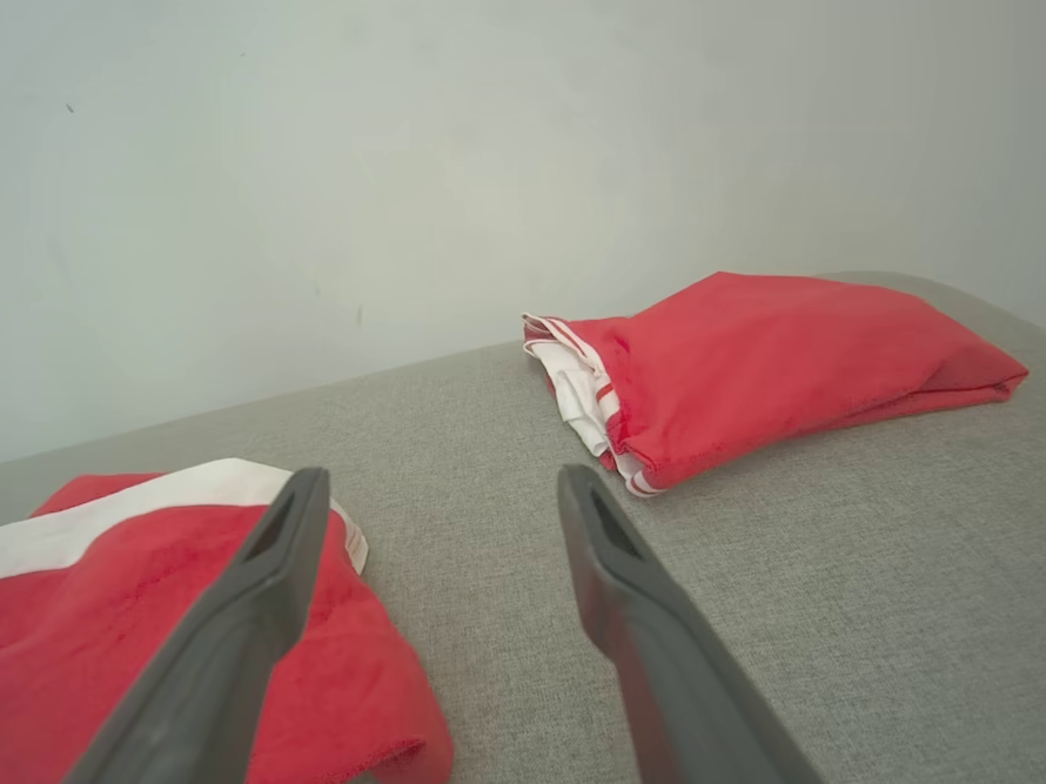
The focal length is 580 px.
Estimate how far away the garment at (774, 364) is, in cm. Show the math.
Physical size ≈ 19.5 cm
Edges: (560, 411), (958, 324)
Size in pixels = √((958 - 560)² + (411 - 324)²) = 407 px
Depth = focal length · physical size / size in pixels = 580 · 19.5 / 407 = 27.8 cm
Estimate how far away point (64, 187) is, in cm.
51.1
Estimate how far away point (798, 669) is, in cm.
17.8
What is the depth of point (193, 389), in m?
0.609
